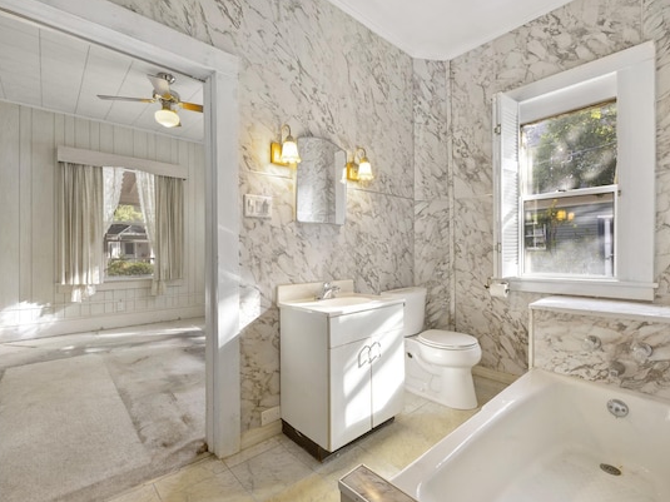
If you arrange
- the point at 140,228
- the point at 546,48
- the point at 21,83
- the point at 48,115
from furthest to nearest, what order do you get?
the point at 140,228
the point at 48,115
the point at 21,83
the point at 546,48

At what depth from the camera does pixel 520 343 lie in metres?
2.41

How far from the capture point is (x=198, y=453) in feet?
6.01

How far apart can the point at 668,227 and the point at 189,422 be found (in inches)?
128

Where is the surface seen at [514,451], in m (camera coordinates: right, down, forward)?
(0.75, 0.84, 1.29)

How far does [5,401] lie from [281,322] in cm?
224

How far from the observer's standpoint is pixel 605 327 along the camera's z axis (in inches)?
56.7

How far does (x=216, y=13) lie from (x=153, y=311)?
4324mm

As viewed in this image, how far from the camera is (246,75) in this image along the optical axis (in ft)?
6.23

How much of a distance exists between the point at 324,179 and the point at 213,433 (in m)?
1.69

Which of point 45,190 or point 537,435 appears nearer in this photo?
point 537,435

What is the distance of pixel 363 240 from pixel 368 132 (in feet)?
2.92

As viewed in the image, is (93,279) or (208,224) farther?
(93,279)

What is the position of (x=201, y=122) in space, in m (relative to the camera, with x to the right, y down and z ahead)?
(-1.81, -1.77, 4.47)

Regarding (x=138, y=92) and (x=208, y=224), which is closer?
(x=208, y=224)

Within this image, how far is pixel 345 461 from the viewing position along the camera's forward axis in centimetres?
173

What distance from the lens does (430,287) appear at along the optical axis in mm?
2877

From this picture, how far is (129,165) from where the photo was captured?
4639 millimetres

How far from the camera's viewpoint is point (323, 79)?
2272 millimetres

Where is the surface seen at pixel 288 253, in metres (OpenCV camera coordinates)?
(-0.29, 0.02, 2.09)

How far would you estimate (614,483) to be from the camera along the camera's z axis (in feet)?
4.15

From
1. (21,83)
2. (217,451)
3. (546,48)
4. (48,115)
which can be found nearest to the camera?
(217,451)

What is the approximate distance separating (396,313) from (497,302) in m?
1.08
